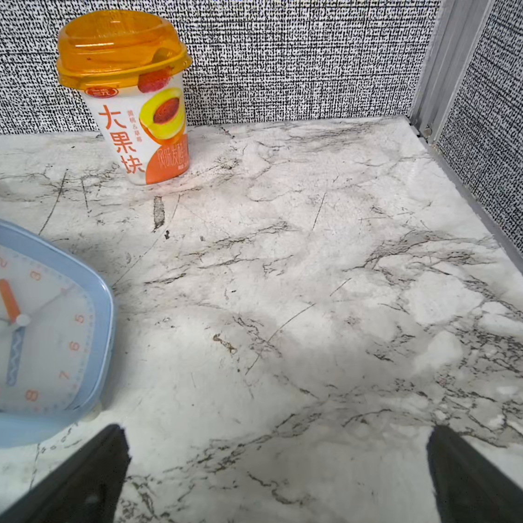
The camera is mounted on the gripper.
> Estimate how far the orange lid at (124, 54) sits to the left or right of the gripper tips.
11.5 centimeters left, more or less.
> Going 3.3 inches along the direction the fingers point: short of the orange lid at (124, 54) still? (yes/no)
Yes
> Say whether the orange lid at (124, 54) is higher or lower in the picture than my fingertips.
In the picture, the orange lid at (124, 54) appears higher than the fingertips.
